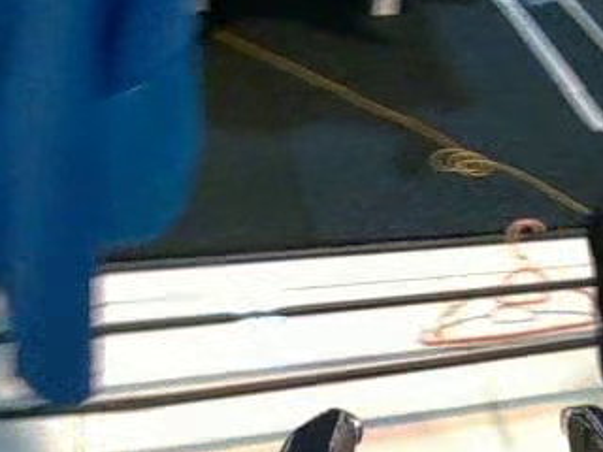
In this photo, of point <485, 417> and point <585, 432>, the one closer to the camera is point <585, 432>.
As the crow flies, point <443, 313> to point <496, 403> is 7.1 inches.
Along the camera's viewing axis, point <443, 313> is 45.1 inches out.
